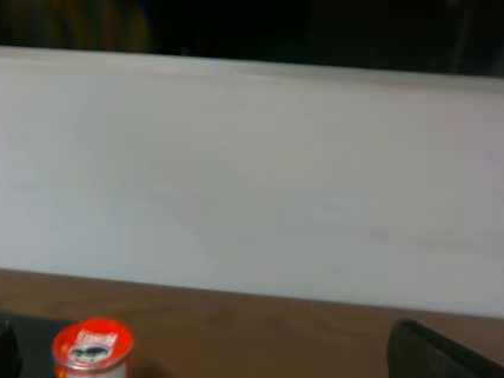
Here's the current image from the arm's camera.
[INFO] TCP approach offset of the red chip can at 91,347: 7 in
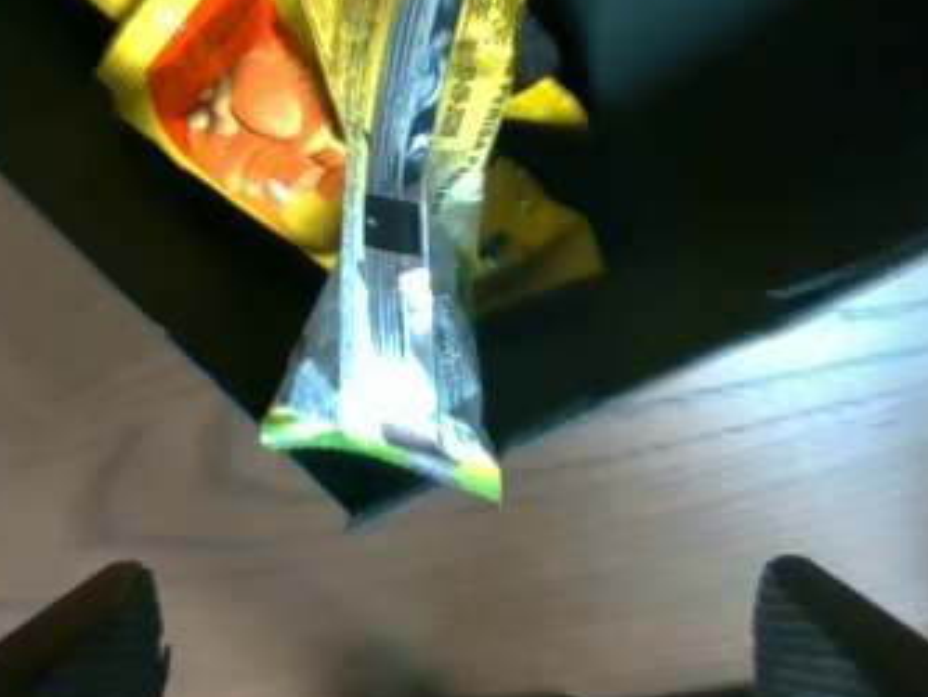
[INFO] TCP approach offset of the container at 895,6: 5 in
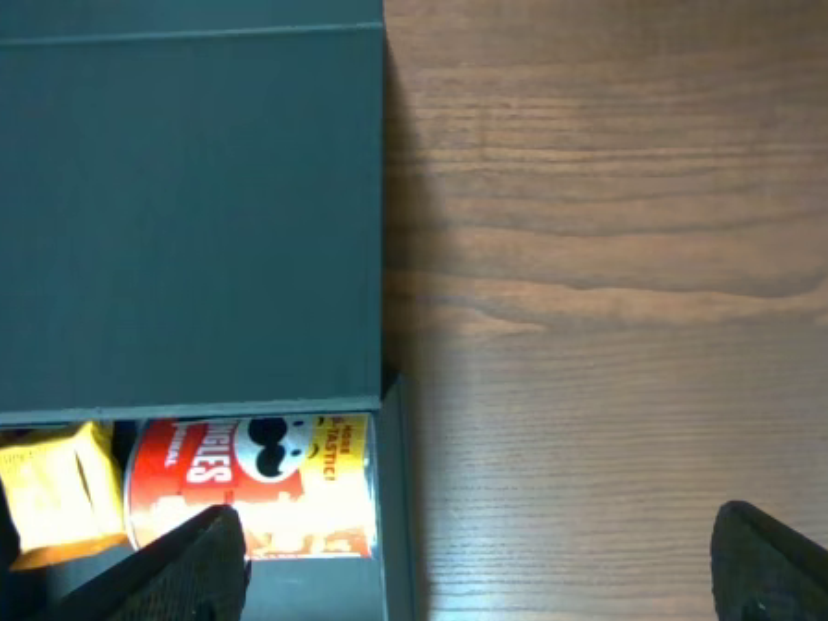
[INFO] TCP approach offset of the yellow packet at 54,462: 6 in
